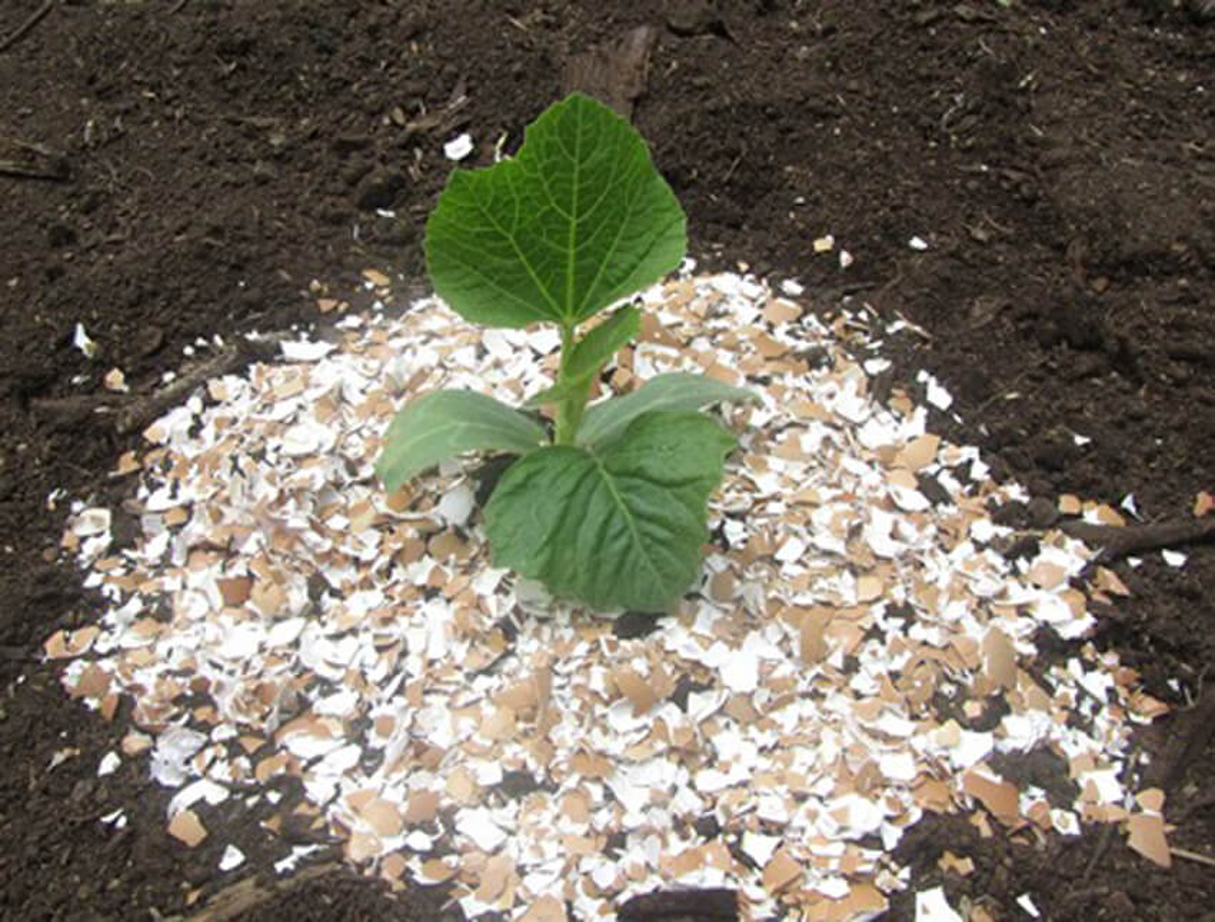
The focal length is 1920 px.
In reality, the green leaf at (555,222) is 7.0 cm wide.
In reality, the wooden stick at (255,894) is 0.8 cm wide.
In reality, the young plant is 9.8 cm wide.
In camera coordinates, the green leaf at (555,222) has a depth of 53.3 cm.
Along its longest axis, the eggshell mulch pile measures 31.0 cm.
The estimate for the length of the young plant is 13.8 cm.
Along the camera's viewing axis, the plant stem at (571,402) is 55.7 cm out.
